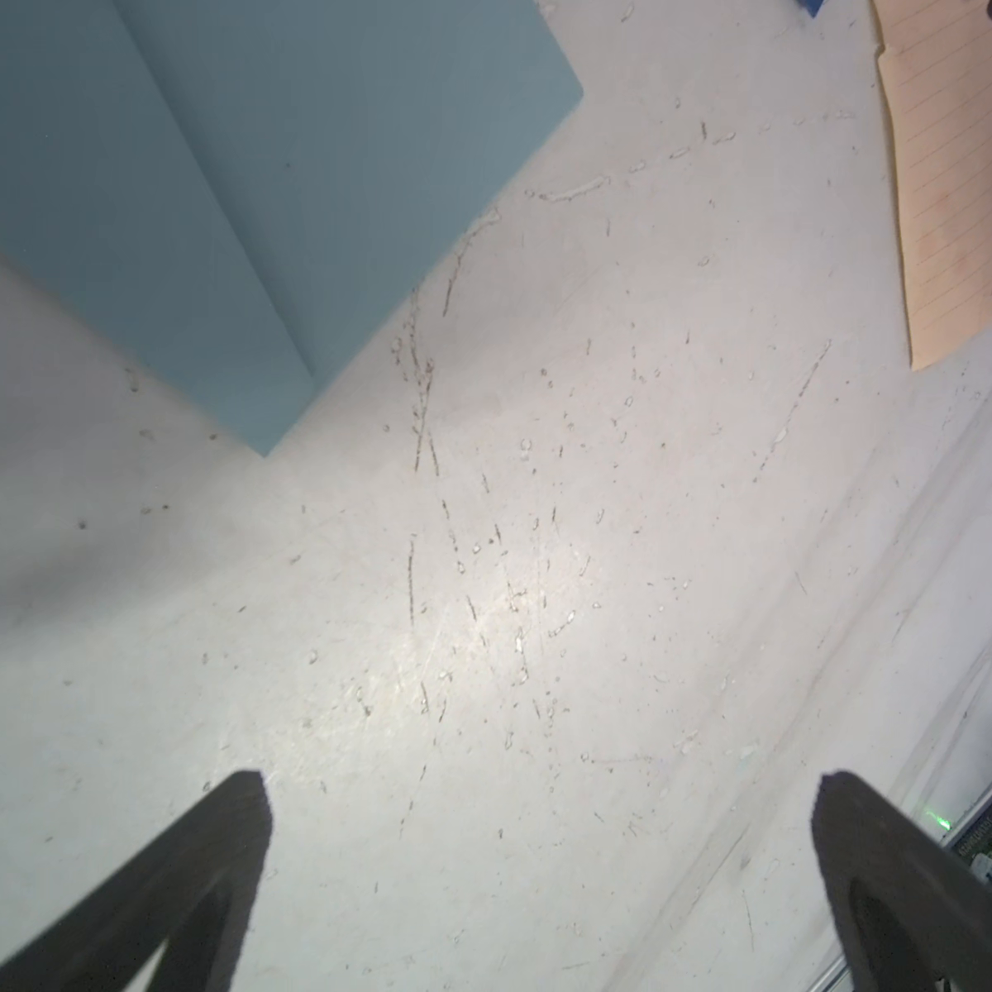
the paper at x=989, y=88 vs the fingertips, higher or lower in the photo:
higher
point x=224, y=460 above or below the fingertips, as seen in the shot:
above
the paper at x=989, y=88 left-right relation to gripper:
right
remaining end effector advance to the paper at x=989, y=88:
0.187 m
